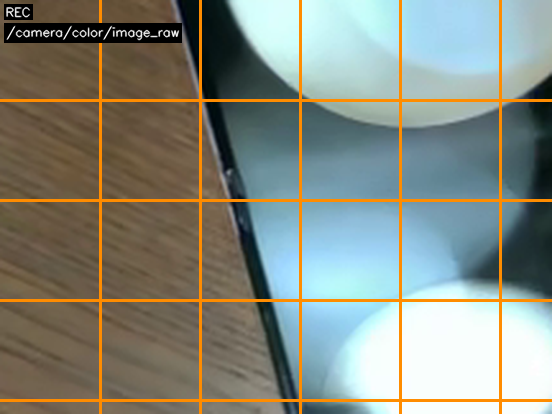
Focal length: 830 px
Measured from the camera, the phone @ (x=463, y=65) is 12.5 cm away.
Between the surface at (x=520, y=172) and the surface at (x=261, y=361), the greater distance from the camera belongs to the surface at (x=261, y=361).
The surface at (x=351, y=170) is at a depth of 13.4 cm.
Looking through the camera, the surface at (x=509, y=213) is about 13.6 cm away.
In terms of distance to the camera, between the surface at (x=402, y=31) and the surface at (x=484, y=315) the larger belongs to the surface at (x=484, y=315).
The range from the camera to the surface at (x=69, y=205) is 14.7 cm.
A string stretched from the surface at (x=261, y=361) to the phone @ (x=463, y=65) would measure 6.9 cm.
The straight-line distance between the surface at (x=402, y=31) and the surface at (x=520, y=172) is 2.9 cm.
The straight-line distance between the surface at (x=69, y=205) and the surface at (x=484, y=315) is 7.4 cm.
